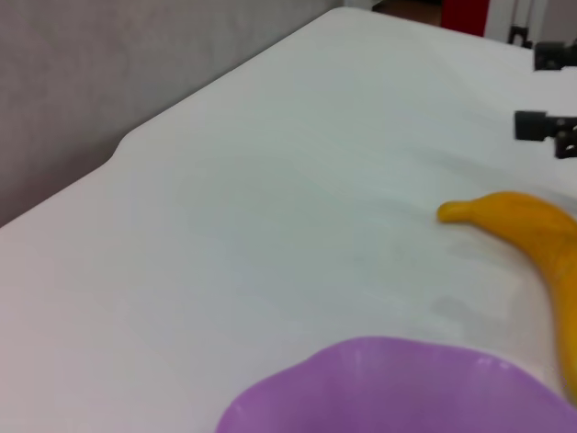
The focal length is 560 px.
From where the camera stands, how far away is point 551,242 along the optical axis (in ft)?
1.27

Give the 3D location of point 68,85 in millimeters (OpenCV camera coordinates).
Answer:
(-203, -121, 521)

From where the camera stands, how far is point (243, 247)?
451mm

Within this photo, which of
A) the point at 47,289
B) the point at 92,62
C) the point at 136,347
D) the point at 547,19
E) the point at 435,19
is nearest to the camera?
the point at 136,347

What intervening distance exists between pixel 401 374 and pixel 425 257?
122mm

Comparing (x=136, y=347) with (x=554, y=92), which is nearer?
(x=136, y=347)

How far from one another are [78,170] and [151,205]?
0.12 m

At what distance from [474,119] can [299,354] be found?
317 mm

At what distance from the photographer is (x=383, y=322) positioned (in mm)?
381

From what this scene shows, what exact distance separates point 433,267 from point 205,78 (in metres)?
0.37

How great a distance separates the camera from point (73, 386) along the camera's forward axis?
1.205 feet

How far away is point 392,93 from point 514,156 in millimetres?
158

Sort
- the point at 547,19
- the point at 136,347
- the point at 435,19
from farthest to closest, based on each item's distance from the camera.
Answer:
the point at 435,19 → the point at 547,19 → the point at 136,347

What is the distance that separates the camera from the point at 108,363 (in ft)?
1.24

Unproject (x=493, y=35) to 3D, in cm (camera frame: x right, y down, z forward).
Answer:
(55.0, -48.6, 152.3)

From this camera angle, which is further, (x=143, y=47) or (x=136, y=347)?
(x=143, y=47)

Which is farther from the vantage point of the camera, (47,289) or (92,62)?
(92,62)

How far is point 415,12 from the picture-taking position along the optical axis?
2.25 meters

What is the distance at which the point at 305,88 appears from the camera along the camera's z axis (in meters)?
0.63

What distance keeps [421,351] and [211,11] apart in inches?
17.76

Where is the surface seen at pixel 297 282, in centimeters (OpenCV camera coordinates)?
(0.6, 4.9, 41.6)

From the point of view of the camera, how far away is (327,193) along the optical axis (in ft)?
1.61

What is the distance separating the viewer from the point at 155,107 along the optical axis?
61.3 centimetres
